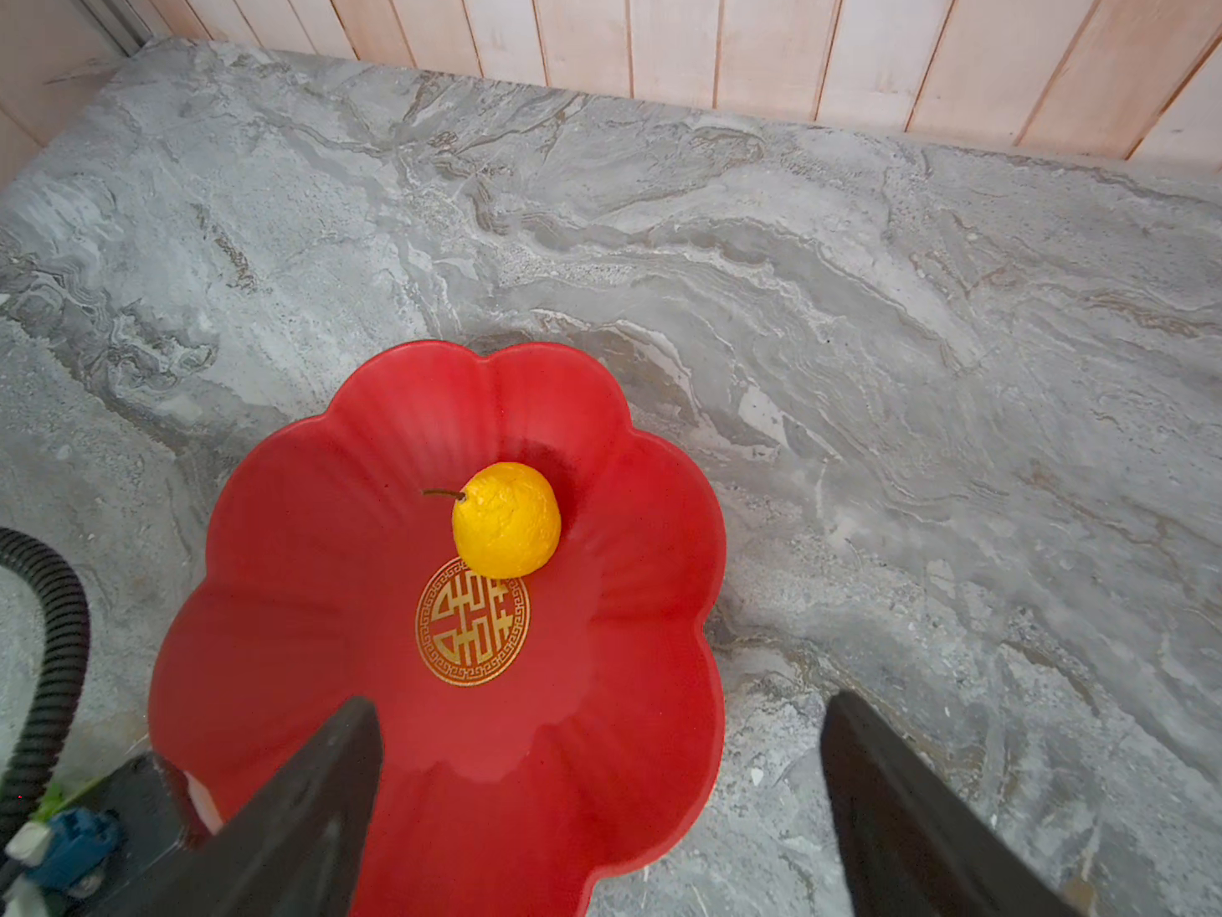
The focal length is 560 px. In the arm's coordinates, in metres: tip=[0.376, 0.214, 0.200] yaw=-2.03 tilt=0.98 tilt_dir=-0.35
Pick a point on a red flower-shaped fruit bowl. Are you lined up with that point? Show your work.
Red flower-shaped fruit bowl: pixel (542, 684)
Spot straight below the gripper: (651, 729)
Gap right in the picture: about -0.053 m
Gap up in the picture: about 0.019 m
Picture right, in the arm's axes = (cos(yaw), sin(yaw)) = (cos(-2.03), sin(-2.03)) = (-0.443, -0.896)
Picture up, in the arm's axes = (-sin(yaw), cos(yaw)) = (0.896, -0.443)
Move = gap right * picture right + gap up * picture up = -0.053 * (-0.443, -0.896) + 0.019 * (0.896, -0.443) = (0.041, 0.039) m
Goal = tip + move = (0.376, 0.214) + (0.041, 0.039) = (0.417, 0.253) m
Distance to move = sqrt(0.041^2 + 0.039^2) = 0.057 m
Lined up (within 0.02 m)? 0.057 >= 0.02, so no
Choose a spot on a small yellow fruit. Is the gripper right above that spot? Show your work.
Small yellow fruit: pixel (503, 517)
Spot straight below the gripper: (651, 729)
Gap right in the picture: about -0.062 m
Gap up in the picture: about 0.080 m
Picture right, in the arm's axes = (cos(yaw), sin(yaw)) = (cos(-2.03), sin(-2.03)) = (-0.443, -0.896)
Picture up, in the arm's axes = (-sin(yaw), cos(yaw)) = (0.896, -0.443)
Move = gap right * picture right + gap up * picture up = -0.062 * (-0.443, -0.896) + 0.080 * (0.896, -0.443) = (0.099, 0.020) m
Goal = tip + move = (0.376, 0.214) + (0.099, 0.020) = (0.475, 0.234) m
Distance to move = sqrt(0.099^2 + 0.020^2) = 0.101 m
Lined up (within 0.02 m)? 0.101 >= 0.02, so no
